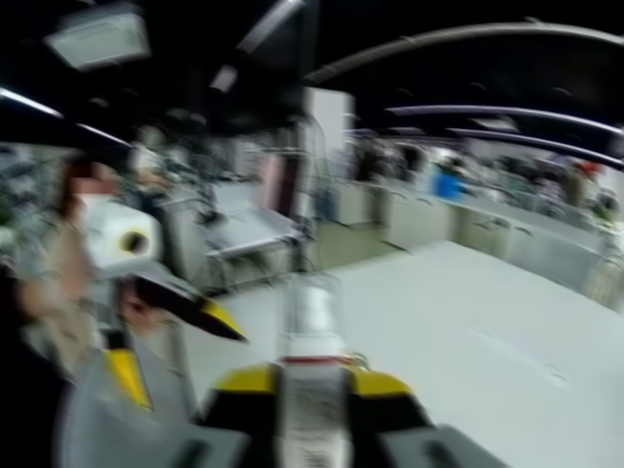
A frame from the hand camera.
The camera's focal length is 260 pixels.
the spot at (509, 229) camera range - 1.79 m
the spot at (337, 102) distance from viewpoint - 4.36 m
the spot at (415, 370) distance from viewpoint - 0.39 m
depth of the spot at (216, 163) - 4.91 m
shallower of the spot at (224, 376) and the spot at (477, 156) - the spot at (224, 376)
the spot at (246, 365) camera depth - 0.42 m
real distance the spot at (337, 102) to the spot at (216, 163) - 2.67 m
